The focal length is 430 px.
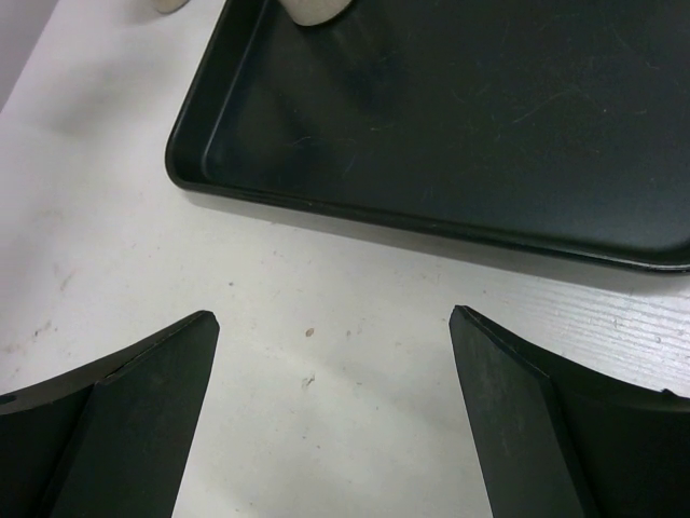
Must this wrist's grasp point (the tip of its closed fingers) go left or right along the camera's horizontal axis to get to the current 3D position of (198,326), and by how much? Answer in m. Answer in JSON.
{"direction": "left", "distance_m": 0.041}

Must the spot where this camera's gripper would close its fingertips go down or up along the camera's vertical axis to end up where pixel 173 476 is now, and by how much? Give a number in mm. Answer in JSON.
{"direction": "down", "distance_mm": 37}

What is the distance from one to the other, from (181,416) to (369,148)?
19.3 centimetres

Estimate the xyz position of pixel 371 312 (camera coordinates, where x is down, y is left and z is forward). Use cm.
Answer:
(2.7, -1.3, 23.2)

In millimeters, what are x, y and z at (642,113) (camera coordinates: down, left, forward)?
(-71, -140, 199)

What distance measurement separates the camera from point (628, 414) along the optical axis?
0.181 feet

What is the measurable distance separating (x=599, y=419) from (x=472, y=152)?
192mm

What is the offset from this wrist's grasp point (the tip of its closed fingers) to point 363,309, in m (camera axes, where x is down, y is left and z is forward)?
(0.006, -0.014, 0.086)

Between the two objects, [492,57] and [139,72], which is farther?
[139,72]

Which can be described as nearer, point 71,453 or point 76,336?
point 71,453

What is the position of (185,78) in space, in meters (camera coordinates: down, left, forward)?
(-0.161, 0.141, 0.367)

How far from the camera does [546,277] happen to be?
0.651ft

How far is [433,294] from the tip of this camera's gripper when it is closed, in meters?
0.087

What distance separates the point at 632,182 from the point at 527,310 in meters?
0.075

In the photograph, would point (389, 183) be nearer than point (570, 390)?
No

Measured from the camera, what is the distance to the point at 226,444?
0.249 m

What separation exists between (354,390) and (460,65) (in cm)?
19.7

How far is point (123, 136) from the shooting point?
1.263 feet

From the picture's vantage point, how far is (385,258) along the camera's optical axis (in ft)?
0.779

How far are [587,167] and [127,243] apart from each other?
1.064ft

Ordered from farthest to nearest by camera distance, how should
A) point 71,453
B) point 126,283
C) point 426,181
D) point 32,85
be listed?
point 32,85
point 126,283
point 426,181
point 71,453

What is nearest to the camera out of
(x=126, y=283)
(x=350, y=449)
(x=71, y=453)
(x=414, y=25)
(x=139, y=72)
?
(x=71, y=453)

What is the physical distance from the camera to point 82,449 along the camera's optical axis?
74 mm

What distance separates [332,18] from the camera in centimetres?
30.8

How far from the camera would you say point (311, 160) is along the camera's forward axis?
10.97 inches

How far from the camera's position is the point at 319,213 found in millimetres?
242

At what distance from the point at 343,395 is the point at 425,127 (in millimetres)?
159
